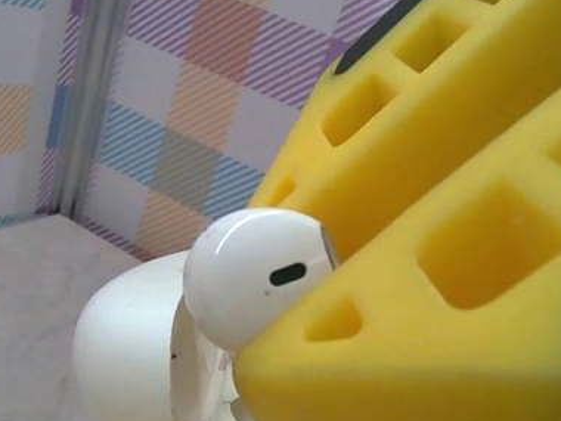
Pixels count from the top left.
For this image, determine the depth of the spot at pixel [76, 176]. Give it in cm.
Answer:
Estimated at 81.6 centimetres.
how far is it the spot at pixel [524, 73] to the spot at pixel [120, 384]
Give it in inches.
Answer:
Close to 2.2 inches.
